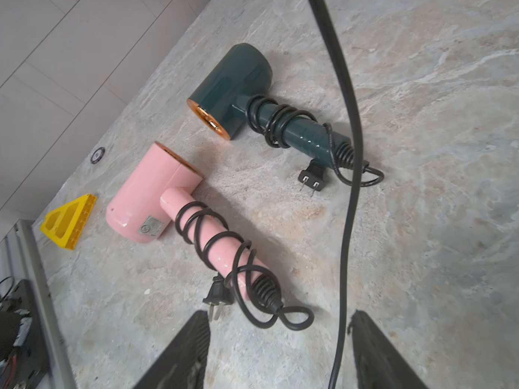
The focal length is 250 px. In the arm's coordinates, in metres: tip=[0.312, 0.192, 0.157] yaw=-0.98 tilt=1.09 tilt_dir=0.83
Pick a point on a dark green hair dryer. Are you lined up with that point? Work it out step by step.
Dark green hair dryer: pixel (228, 101)
Spot straight below the gripper: (353, 339)
Offset right in the image ~ -0.113 m
Offset up in the image ~ 0.253 m
Image right, in the arm's axes = (cos(yaw), sin(yaw)) = (cos(-0.98), sin(-0.98)) = (0.557, -0.830)
Image up, in the arm's axes = (-sin(yaw), cos(yaw)) = (0.830, 0.557)
Move = offset right * image right + offset up * image up = -0.113 * (0.557, -0.830) + 0.253 * (0.830, 0.557) = (0.147, 0.235) m
Goal = tip + move = (0.312, 0.192) + (0.147, 0.235) = (0.459, 0.427) m
Length of the move = sqrt(0.147**2 + 0.235**2) = 0.277 m
Lined up (within 0.02 m)? 0.277 >= 0.02, so no
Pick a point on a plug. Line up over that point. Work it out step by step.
Plug: pixel (310, 177)
Spot straight below the gripper: (353, 339)
Offset right in the image ~ -0.021 m
Offset up in the image ~ 0.138 m
Image right, in the arm's axes = (cos(yaw), sin(yaw)) = (cos(-0.98), sin(-0.98)) = (0.557, -0.830)
Image up, in the arm's axes = (-sin(yaw), cos(yaw)) = (0.830, 0.557)
Move = offset right * image right + offset up * image up = -0.021 * (0.557, -0.830) + 0.138 * (0.830, 0.557) = (0.103, 0.094) m
Goal = tip + move = (0.312, 0.192) + (0.103, 0.094) = (0.415, 0.286) m
Length of the move = sqrt(0.103**2 + 0.094**2) = 0.139 m
Lined up to begin with (within 0.02 m)? 0.139 >= 0.02, so no
